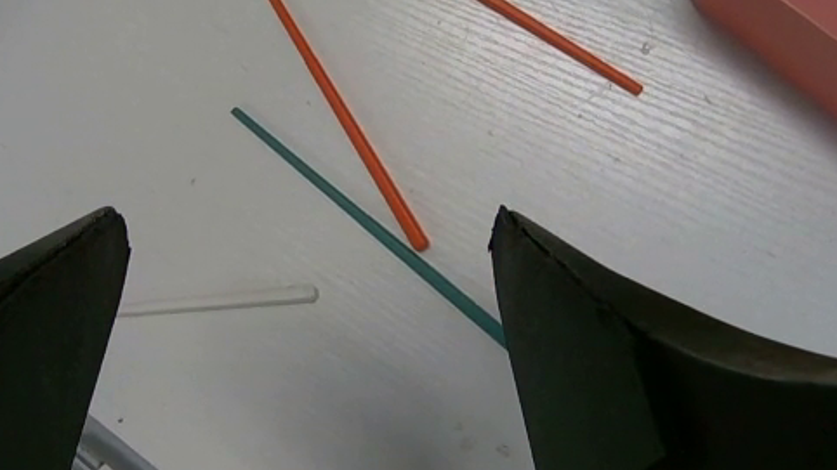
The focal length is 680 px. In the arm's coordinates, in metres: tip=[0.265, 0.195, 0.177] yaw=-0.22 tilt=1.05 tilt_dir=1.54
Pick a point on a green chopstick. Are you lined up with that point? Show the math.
Green chopstick: at (365, 222)
Spot straight below the gripper: (438, 232)
Error right in the image ≈ -0.033 m
Error up in the image ≈ 0.004 m
Image right, in the arm's axes = (cos(yaw), sin(yaw)) = (cos(-0.22), sin(-0.22)) = (0.976, -0.218)
Image up, in the arm's axes = (-sin(yaw), cos(yaw)) = (0.218, 0.976)
Move = error right * image right + error up * image up = -0.033 * (0.976, -0.218) + 0.004 * (0.218, 0.976) = (-0.031, 0.011) m
Target = tip + move = (0.265, 0.195) + (-0.031, 0.011) = (0.234, 0.206) m
Length of the move = sqrt((-0.031)^2 + 0.011^2) = 0.033 m
Lined up (within 0.02 m)? 0.033 >= 0.02, so no
